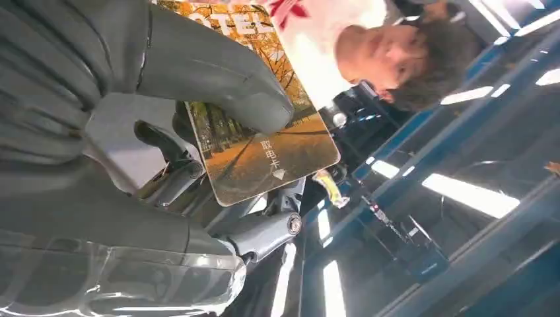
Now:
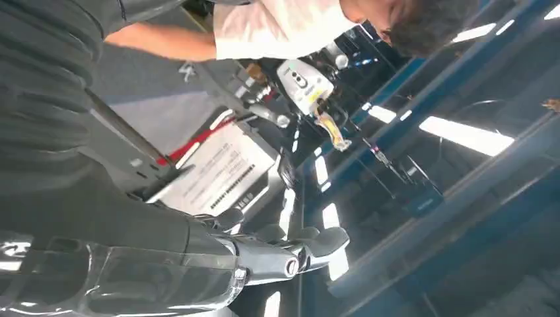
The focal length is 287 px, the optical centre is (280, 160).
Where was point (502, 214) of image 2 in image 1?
[514, 284]
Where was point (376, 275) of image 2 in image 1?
out of view
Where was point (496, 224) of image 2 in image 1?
[510, 295]
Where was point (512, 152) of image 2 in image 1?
[519, 215]
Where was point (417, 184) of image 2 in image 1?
[419, 246]
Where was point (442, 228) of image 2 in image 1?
[449, 295]
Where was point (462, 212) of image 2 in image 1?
[470, 278]
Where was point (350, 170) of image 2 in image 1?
[353, 226]
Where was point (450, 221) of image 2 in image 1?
[457, 288]
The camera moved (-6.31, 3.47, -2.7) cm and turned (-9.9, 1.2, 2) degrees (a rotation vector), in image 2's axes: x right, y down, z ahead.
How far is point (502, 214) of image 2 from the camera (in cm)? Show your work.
Match in image 1: (514, 284)
Lens distortion: small
With the camera's turn undone = (514, 284) rotated by (9.9, -1.2, -2) degrees = (495, 220)
Disparity in x = 495 - 502 = -7 px, too small to triangulate
Depth by eye ≈ 182.3 cm
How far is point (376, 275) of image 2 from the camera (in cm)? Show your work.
Match in image 1: out of view, so can't triangulate
Depth by eye ≈ 236.7 cm
